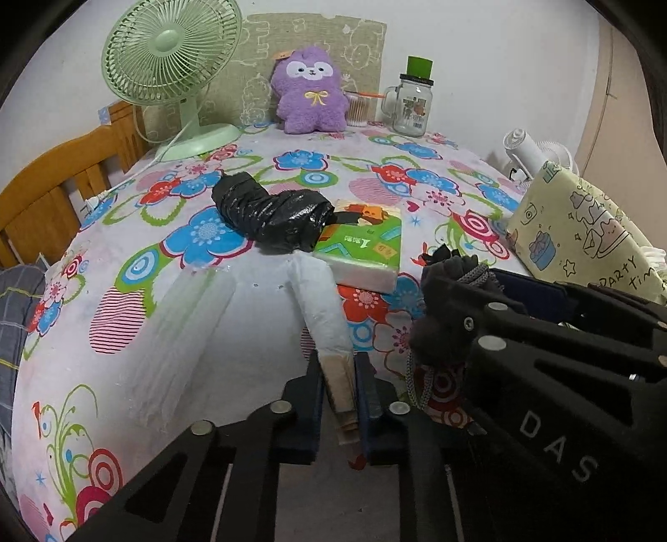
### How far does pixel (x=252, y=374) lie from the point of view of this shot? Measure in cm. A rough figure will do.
12 cm from the camera.

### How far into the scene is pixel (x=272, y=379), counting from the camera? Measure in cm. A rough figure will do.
That's 12 cm.

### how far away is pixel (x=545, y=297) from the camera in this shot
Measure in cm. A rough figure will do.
Approximately 9 cm.

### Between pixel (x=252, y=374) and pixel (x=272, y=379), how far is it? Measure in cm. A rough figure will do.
Just about 1 cm.

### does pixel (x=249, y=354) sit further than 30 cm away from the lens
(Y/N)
N

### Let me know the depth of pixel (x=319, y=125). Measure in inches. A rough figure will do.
Estimated at 17 in.

